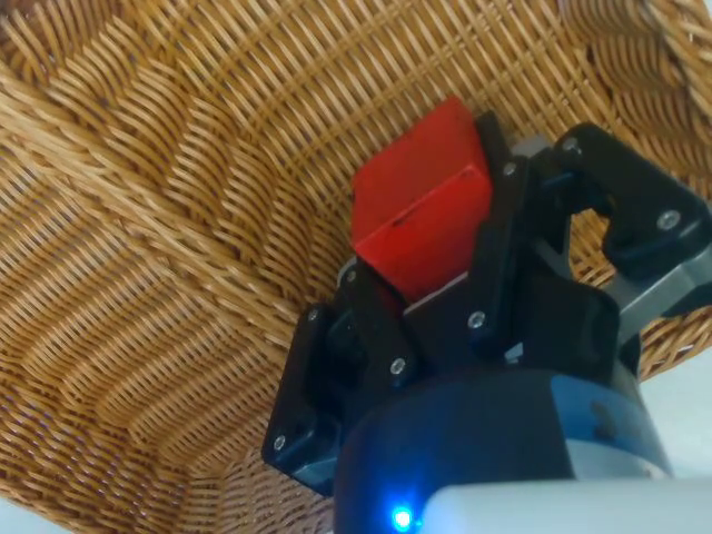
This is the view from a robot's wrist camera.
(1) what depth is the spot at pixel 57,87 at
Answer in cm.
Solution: 22.2 centimetres
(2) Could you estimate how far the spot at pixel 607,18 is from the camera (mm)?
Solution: 233 millimetres
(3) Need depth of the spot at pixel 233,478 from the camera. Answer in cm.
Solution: 42.2 centimetres
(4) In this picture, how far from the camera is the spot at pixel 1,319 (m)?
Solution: 0.347 metres
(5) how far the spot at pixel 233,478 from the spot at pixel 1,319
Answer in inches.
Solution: 6.5 inches
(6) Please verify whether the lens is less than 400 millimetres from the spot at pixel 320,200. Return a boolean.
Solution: true
